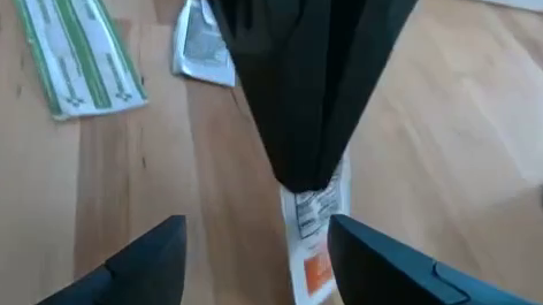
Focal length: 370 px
For an arm entering from the right edge of the camera's view, which of the white packet @ (201,43) or the pale green strip @ (74,43) is first in line?
the white packet

Is the pale green strip @ (74,43) lost if only the left half of the frame is kept?
no

